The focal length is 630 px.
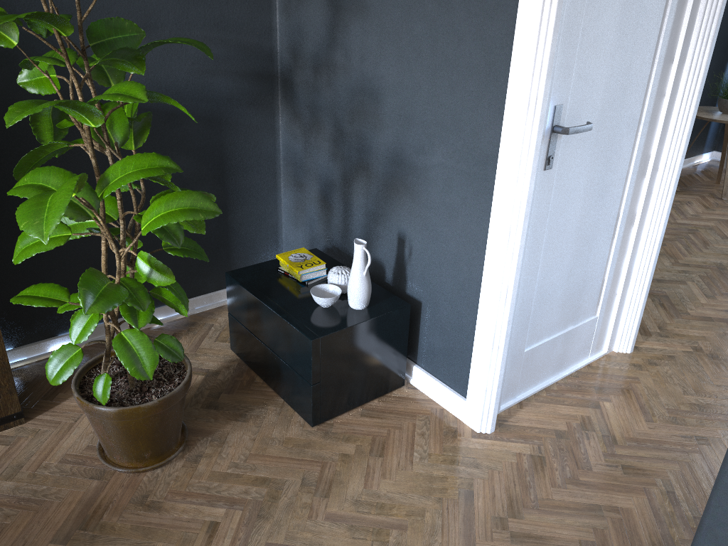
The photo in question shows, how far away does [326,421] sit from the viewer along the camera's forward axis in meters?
2.39

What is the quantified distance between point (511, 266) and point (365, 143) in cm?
83

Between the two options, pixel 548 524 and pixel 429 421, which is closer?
pixel 548 524

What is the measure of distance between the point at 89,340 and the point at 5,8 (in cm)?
135

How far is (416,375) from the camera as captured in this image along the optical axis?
2.59m

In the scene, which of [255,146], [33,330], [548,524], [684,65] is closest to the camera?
[548,524]

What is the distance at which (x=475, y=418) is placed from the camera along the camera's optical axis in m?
2.34

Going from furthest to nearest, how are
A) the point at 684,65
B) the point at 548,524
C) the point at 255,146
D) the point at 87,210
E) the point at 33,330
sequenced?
the point at 255,146 > the point at 33,330 > the point at 684,65 > the point at 548,524 > the point at 87,210

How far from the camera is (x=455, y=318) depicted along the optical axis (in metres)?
2.35

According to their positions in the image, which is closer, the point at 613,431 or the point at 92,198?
the point at 92,198

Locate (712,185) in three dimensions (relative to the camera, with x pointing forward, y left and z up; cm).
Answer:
(526, -291, 81)

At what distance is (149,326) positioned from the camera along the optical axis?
2.95m

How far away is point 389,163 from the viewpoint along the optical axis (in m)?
2.42

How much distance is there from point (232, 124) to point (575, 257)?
1.59m

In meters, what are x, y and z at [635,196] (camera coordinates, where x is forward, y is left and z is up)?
(2.52, -1.08, 0.35)

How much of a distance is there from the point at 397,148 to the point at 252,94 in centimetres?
86

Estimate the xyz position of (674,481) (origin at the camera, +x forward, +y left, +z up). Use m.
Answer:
(2.16, -1.07, -0.68)

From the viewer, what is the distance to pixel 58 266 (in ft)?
8.53

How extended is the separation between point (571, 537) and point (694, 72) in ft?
5.63

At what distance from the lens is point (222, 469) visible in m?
2.14

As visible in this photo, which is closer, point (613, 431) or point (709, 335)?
point (613, 431)

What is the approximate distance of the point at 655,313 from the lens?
3240 millimetres

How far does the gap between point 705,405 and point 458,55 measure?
5.64 ft
